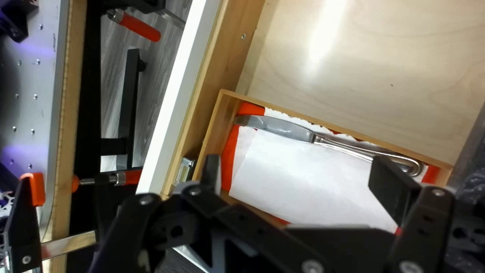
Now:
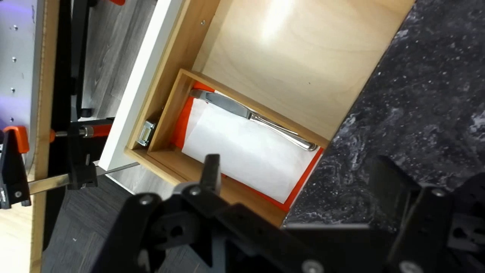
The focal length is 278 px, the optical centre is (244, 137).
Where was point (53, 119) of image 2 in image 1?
[77, 164]
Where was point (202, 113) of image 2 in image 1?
[251, 143]
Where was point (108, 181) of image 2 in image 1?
hidden
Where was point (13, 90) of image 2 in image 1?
[32, 131]
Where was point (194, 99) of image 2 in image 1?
[240, 127]
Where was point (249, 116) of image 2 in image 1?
[313, 140]
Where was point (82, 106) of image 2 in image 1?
[133, 165]
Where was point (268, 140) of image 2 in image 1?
[344, 168]
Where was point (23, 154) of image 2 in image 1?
[38, 208]
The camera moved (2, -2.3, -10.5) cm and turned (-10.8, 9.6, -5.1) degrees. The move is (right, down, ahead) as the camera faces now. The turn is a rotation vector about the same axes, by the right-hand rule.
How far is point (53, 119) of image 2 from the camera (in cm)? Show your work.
Same point in image 1: (77, 164)
Lens distortion: small
Corrected for the turn = (77, 164) rotated by (10.8, -9.6, 5.1) degrees = (5, 92)
Shift in x = 5 - 53 = -48 px
Pixels from centre = 5 - 244 = -239 px
Depth = (focal length * move right - pixels from centre * move ahead) / shift = (278 * 2 - (-239) * (-10.5)) / (-48) = (556 - 2509.5) / (-48) = -1953.5 / (-48) = 40.7 cm
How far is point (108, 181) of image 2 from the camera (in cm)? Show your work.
Same point in image 1: hidden, so can't triangulate
Depth: about 152.9 cm
